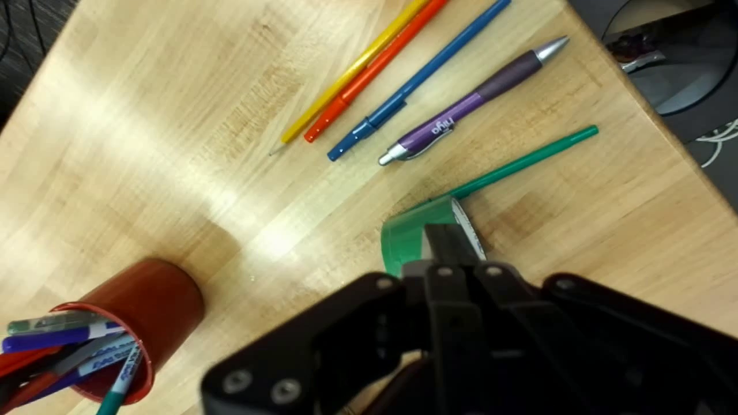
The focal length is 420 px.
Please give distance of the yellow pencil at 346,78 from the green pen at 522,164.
Just about 0.130 m.
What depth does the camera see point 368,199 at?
Depth: 0.316 m.
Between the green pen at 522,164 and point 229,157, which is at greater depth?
Point 229,157, by depth.
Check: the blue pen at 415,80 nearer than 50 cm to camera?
yes
